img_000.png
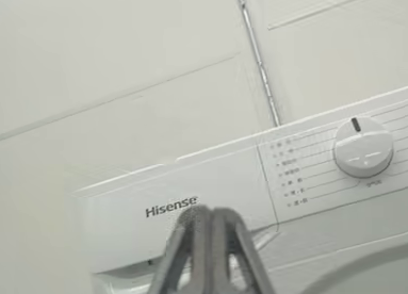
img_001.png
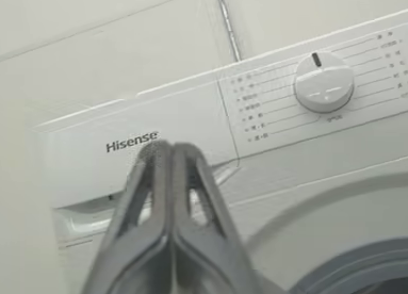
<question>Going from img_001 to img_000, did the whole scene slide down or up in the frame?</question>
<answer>down</answer>
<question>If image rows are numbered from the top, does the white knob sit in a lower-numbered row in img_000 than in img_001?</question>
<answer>no</answer>
